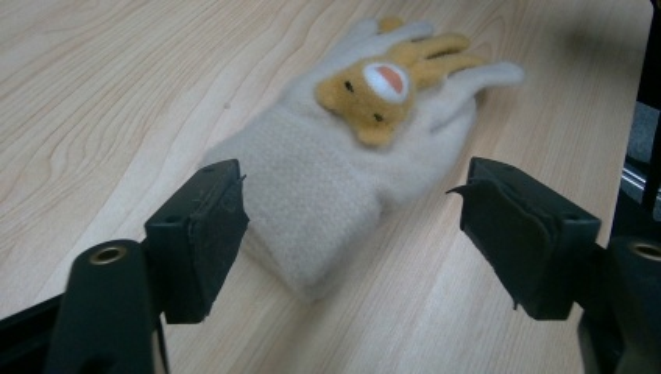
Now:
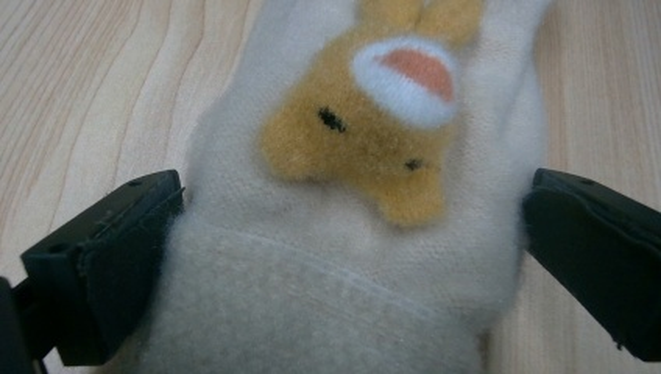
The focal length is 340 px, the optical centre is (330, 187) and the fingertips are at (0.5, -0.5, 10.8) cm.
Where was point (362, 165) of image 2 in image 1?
[356, 108]
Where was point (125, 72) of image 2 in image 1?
[255, 49]
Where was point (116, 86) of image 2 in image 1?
[247, 54]
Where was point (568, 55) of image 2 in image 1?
[509, 126]
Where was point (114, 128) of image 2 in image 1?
[239, 74]
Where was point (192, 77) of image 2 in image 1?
[289, 63]
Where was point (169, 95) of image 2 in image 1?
[273, 69]
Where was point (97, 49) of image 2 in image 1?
[244, 32]
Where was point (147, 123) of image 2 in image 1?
[257, 78]
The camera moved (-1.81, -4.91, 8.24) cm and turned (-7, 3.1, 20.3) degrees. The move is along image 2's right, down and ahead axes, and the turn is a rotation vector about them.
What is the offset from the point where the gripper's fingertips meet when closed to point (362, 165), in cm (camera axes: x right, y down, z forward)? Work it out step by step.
Match in image 1: (356, 108)
Lens distortion: small
With the camera's turn undone = (356, 108) rotated by (7, -3.1, -20.3) degrees = (301, 63)
Disparity in y = 63 - 165 = -102 px
Pixels from centre = 63 - 187 = -124 px
Depth = (focal length * move down - pixels from centre * move ahead) / disparity = (340 * (-4.91) - (-124) * 8.24) / (-102) = (-1669.4 - (-1021.76)) / (-102) = -647.64 / (-102) = 6.3 cm
Right of the camera = (x - centre x) * depth / focal length = (362 - 330) * 6.3 / 340 = 0.6 cm
Down from the camera = (y - centre y) * depth / focal length = (165 - 187) * 6.3 / 340 = -0.4 cm
From the fingertips = (right, down, depth) - fingertips = (0.6, -0.4, 6.3) - (0.5, -0.5, 10.8) = (0.1, 0.1, -4.5) cm
Between the fingers? maybe
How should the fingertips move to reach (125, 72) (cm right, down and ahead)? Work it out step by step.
Match in image 1: (255, 49)
Lens distortion: small
With the camera's turn undone = (255, 49) rotated by (7, -3.1, -20.3) degrees = (177, 37)
Disparity in x = 177 - 125 = 52 px
Pixels from centre = 177 - 330 = -153 px
Depth = (focal length * move right - pixels from centre * move ahead) / disparity = (340 * (-1.81) - (-153) * 8.24) / 52 = (-615.4 - (-1260.72)) / 52 = 645.32 / 52 = 12.4 cm
Right of the camera = (x - centre x) * depth / focal length = (125 - 330) * 12.4 / 340 = -7.5 cm
Down from the camera = (y - centre y) * depth / focal length = (72 - 187) * 12.4 / 340 = -4.2 cm
From the fingertips = (right, down, depth) - fingertips = (-7.5, -4.2, 12.4) - (0.5, -0.5, 10.8) = (-8.0, -3.7, 1.6) cm
Between the fingers? no
